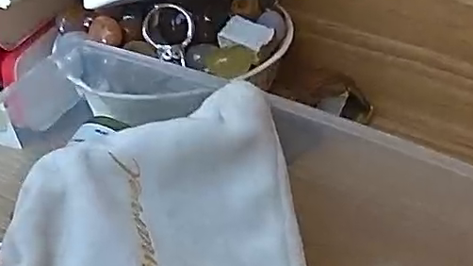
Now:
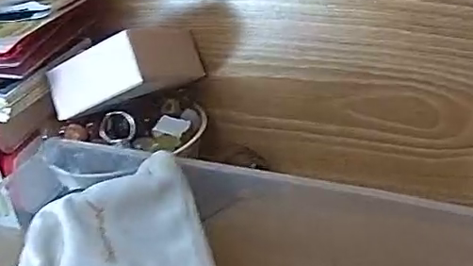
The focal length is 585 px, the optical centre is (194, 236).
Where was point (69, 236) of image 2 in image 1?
[82, 214]
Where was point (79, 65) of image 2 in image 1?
out of view
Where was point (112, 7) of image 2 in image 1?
out of view
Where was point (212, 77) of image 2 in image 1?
out of view
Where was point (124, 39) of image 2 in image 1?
out of view
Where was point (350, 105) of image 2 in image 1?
out of view
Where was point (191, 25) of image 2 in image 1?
out of view
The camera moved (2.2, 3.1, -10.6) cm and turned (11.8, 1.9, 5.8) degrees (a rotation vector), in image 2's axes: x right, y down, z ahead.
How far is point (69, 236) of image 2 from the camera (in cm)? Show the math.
Same point in image 1: (82, 214)
Lens distortion: small
Without the rotation = (82, 214) rotated by (-11.8, -1.9, -5.8) degrees = (64, 348)
Shift in y = 348 - 236 = 112 px
Pixels from centre = 348 - 236 = 112 px
Depth = (focal length * move down - pixels from centre * move ahead) / shift = (585 * 3.1 - 112 * (-10.6)) / 112 = (1813.5 - (-1187.2)) / 112 = 3000.7 / 112 = 26.8 cm
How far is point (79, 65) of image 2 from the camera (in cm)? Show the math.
Same point in image 1: out of view, so can't triangulate
Depth by eye ≈ 34.2 cm
